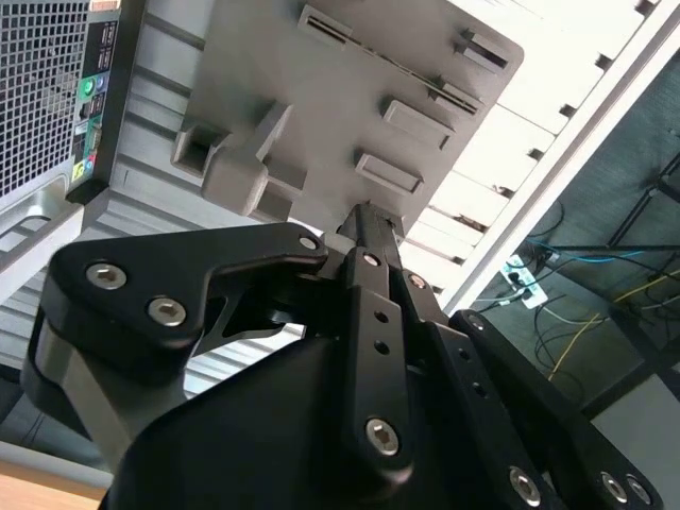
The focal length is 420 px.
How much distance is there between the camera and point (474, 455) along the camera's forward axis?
0.070 metres

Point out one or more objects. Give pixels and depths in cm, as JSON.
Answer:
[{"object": "tray", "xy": [351, 96], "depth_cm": 32.7}]

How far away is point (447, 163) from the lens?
35.2 cm

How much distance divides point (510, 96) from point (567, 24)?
0.059 metres

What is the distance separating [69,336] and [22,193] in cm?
25.7

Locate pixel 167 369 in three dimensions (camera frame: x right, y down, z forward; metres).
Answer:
(-0.029, 0.020, 0.072)

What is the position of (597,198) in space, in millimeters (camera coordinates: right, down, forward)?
(776, -161, 1250)

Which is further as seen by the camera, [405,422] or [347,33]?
[347,33]

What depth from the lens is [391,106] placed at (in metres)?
0.319

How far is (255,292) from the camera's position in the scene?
4.31 inches

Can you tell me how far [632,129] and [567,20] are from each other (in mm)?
1071

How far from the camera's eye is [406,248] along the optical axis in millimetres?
406

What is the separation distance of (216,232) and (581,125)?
34.1cm

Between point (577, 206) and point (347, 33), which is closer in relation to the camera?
point (347, 33)

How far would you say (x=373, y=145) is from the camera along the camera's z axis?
346 millimetres

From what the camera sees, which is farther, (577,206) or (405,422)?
(577,206)

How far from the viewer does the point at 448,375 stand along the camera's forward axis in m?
0.088

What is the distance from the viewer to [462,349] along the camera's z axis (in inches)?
3.91
